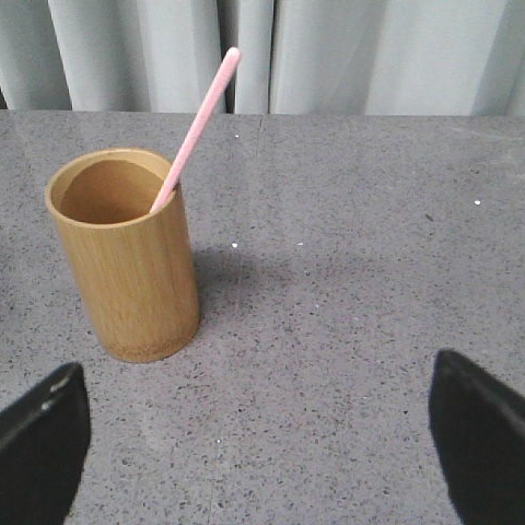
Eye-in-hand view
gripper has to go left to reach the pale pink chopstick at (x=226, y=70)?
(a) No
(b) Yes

b

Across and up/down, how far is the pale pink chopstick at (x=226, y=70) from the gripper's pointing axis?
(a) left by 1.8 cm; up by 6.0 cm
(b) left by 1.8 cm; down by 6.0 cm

a

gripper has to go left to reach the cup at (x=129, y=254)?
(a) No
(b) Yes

b

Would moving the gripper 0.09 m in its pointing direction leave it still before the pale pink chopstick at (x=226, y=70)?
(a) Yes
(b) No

a

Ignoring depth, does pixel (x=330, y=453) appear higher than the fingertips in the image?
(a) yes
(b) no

b

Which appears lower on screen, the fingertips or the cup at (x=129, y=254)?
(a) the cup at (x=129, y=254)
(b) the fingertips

b

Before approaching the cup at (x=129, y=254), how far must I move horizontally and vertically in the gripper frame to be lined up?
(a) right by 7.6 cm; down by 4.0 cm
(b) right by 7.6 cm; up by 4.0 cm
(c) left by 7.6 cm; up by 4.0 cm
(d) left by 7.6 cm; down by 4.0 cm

d

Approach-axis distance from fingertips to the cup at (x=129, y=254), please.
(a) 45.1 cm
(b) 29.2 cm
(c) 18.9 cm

c

